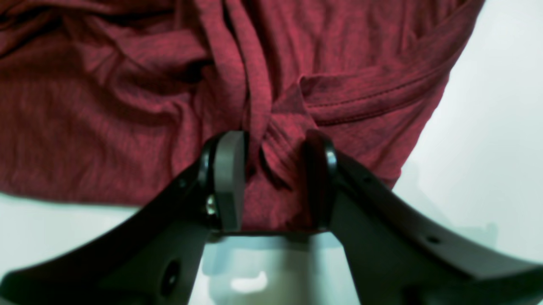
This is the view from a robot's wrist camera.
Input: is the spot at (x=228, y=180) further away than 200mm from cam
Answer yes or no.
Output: No
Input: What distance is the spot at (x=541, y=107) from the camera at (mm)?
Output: Approximately 119mm
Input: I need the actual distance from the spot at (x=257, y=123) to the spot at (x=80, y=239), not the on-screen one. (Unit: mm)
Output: Approximately 116mm
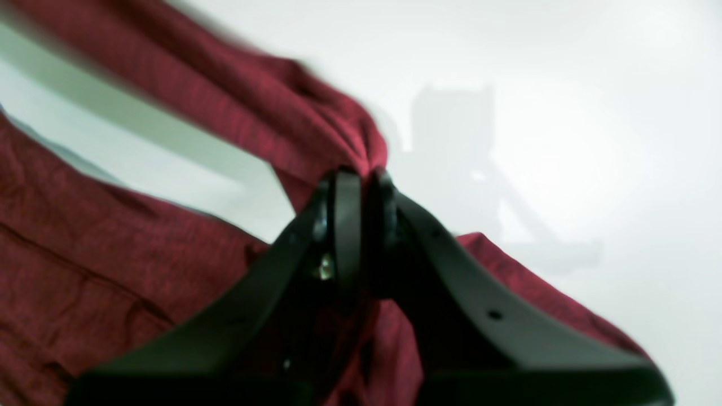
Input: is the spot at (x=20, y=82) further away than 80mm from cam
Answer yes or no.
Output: Yes
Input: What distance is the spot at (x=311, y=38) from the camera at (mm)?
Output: Approximately 155mm
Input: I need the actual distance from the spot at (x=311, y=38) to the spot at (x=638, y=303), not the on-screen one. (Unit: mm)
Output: Approximately 213mm
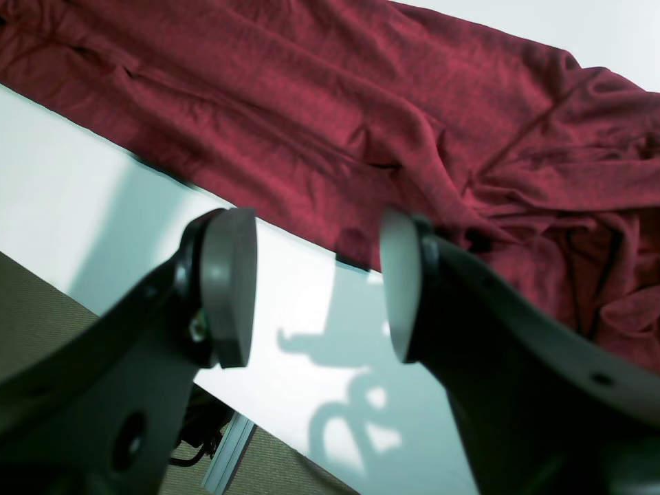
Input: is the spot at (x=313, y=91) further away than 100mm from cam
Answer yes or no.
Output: Yes
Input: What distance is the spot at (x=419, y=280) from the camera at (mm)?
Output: Approximately 85mm
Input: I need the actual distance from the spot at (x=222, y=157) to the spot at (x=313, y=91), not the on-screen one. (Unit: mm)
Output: Approximately 80mm
